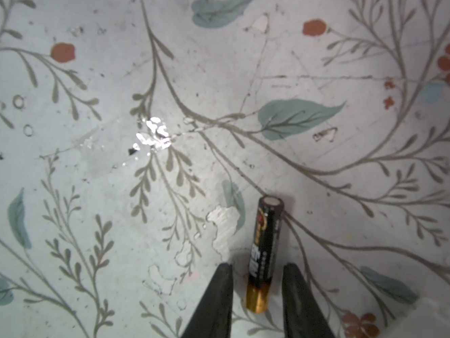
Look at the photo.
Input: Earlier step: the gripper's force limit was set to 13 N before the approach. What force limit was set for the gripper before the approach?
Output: 13 N
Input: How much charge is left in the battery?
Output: I can't tell the battery's remaining charge from a photo.
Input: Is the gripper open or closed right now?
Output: The gripper is open, with a gap between its two dark fingertips.
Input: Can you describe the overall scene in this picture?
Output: A black and copper-coloured cylindrical battery lies on a pale surface printed with leafy branches, blue-green leaves and reddish flowers or berries. The surface has some worn or whitish patches and a bright glare spot. Two dark gripper fingertips reach in from the bottom edge, around the battery's lower end.
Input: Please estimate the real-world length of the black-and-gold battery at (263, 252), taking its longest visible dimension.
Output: Around 4.5 cm, longest side.
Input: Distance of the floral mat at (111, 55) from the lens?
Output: About 9.1 cm from the camera.
